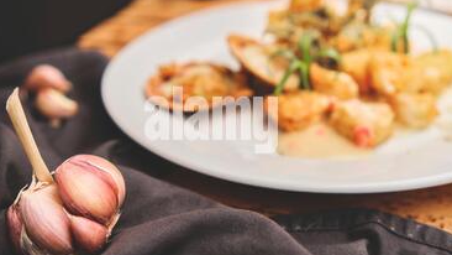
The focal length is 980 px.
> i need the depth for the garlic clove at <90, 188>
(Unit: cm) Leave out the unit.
42.5
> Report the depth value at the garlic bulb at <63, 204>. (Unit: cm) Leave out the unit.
42.3
